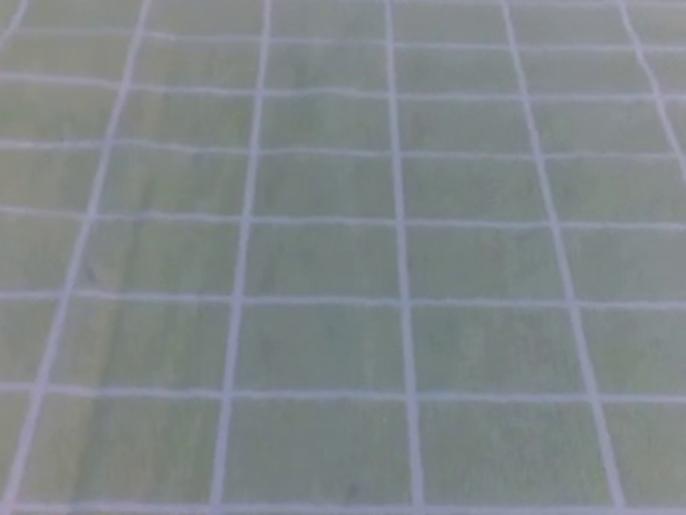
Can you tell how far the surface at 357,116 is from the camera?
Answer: The surface at 357,116 sits about 42.7 centimetres away.
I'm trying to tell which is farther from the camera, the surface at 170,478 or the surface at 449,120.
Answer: I think the surface at 449,120.
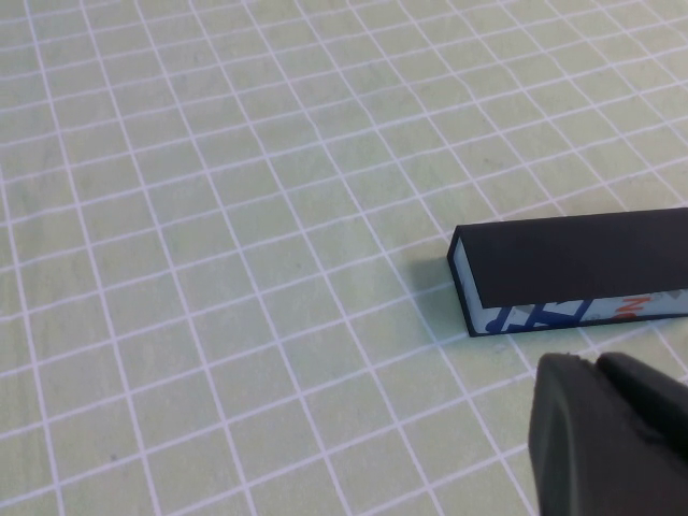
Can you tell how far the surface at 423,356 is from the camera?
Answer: The surface at 423,356 sits about 41.9 centimetres away.
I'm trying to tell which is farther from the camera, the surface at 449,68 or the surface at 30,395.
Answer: I think the surface at 449,68.
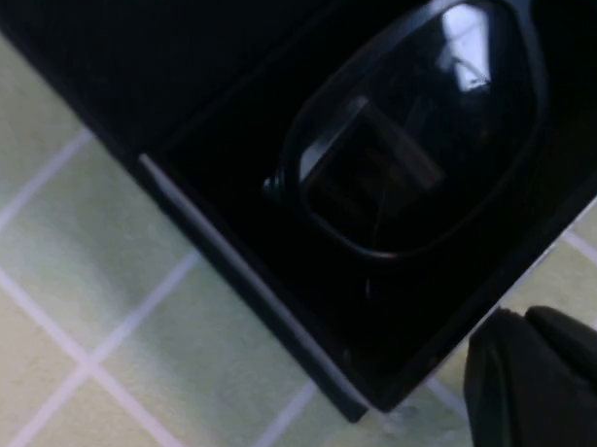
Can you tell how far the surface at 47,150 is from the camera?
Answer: The surface at 47,150 sits about 14.9 centimetres away.
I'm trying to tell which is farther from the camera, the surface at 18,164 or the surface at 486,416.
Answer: I think the surface at 18,164.
